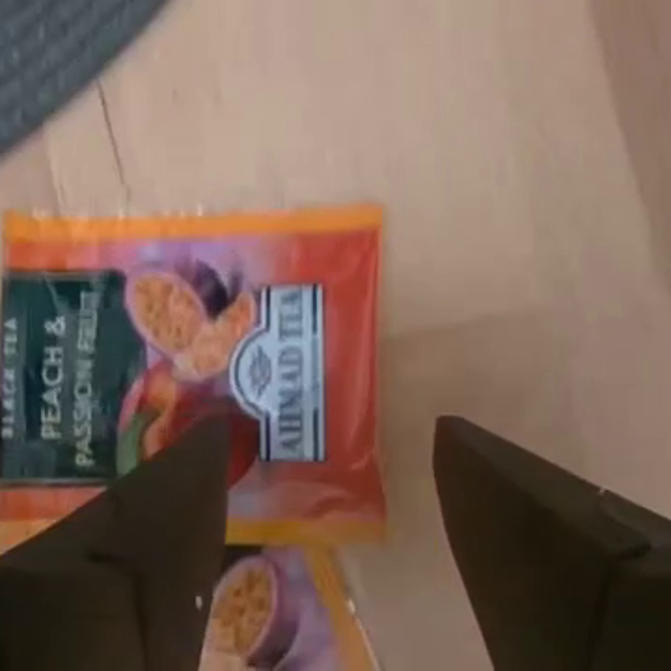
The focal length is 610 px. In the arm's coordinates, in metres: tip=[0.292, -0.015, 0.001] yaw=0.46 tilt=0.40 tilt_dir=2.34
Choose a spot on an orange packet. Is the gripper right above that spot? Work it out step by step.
Orange packet: pixel (187, 373)
Where the gripper would land: (338, 435)
Offset right in the picture ~ -0.030 m
Offset up in the picture ~ 0.012 m
Picture right, in the arm's axes = (cos(yaw), sin(yaw)) = (cos(0.46), sin(0.46)) = (0.896, 0.444)
Picture up, in the arm's axes = (-sin(yaw), cos(yaw)) = (-0.444, 0.896)
Move = offset right * picture right + offset up * picture up = -0.030 * (0.896, 0.444) + 0.012 * (-0.444, 0.896) = (-0.032, -0.003) m
Goal = tip + move = (0.292, -0.015) + (-0.032, -0.003) = (0.260, -0.018) m
Distance to move = sqrt((-0.032)**2 + (-0.003)**2) = 0.032 m
Lined up (within 0.02 m)? 0.032 >= 0.02, so no
